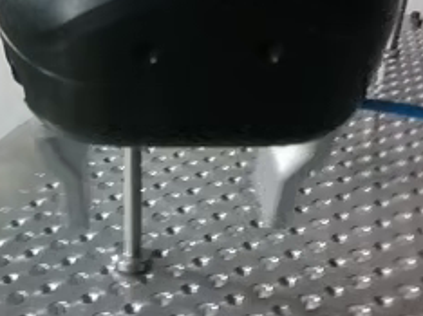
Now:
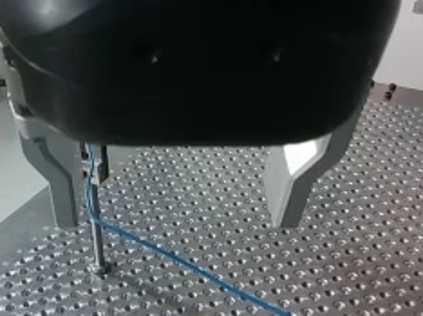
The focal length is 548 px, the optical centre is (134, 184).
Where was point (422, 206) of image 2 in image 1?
out of view
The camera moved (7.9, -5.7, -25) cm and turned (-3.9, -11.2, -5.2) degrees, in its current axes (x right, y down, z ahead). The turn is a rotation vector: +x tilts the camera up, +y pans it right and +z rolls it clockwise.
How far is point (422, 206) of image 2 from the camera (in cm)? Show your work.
In image 1: out of view, so can't triangulate
Depth ~ 56.3 cm
